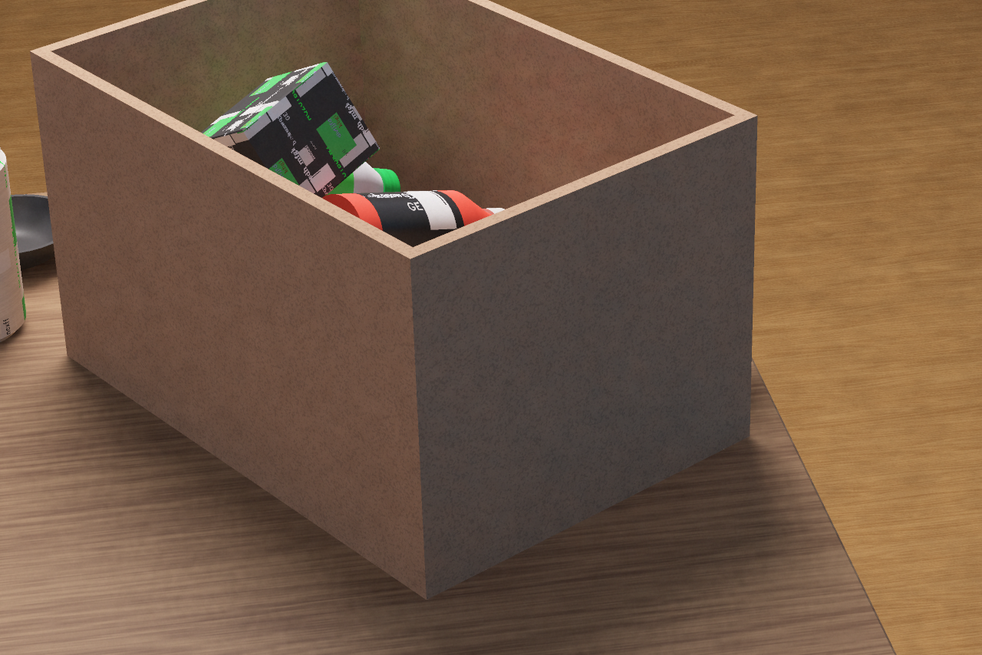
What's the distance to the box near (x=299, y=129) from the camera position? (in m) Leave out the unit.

1.58

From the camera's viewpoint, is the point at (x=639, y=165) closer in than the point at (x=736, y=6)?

yes

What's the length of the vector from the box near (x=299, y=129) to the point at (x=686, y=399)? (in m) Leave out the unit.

0.28

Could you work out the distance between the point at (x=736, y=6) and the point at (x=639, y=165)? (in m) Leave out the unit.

2.87

